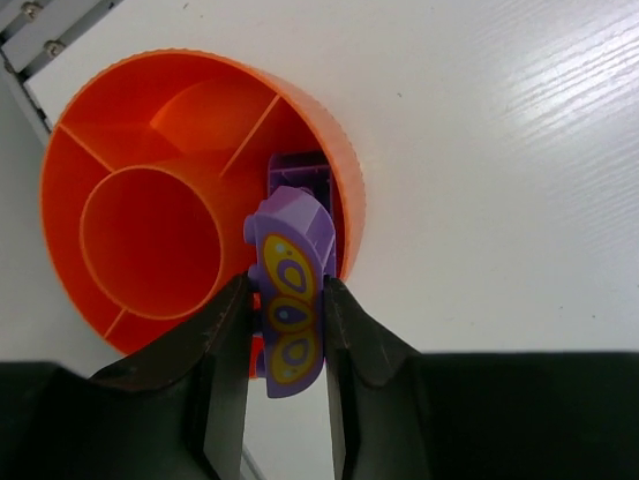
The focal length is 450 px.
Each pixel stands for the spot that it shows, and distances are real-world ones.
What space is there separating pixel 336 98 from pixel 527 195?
12.0 centimetres

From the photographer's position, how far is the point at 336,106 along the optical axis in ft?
0.853

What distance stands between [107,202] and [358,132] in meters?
0.142

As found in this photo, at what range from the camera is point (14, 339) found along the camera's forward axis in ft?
0.968

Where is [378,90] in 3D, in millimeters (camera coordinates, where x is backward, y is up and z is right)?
(-252, 84, 33)

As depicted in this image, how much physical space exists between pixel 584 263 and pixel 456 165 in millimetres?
89

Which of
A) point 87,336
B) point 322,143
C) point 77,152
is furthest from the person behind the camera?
point 87,336

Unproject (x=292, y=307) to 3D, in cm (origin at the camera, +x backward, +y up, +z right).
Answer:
(-13.5, -2.0, -0.8)

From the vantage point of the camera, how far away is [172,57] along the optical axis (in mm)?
179

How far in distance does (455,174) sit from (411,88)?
0.054m

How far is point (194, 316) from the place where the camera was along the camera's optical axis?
10.5cm

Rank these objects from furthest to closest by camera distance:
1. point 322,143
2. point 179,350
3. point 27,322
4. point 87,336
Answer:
point 87,336, point 27,322, point 322,143, point 179,350

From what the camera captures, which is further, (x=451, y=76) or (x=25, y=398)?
(x=451, y=76)

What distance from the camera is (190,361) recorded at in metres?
0.079

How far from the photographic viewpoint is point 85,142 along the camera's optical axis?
0.199 metres

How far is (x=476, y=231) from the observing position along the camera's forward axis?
26.0cm

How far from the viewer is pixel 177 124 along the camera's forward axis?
0.841 feet

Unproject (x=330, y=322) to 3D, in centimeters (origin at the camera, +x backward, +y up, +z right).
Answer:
(-10.3, -1.9, 0.2)

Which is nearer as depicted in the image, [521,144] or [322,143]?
[322,143]

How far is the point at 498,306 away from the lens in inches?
10.54

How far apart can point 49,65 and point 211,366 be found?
0.985ft

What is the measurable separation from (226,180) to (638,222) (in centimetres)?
21.5

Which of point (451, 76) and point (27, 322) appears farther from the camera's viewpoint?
point (27, 322)
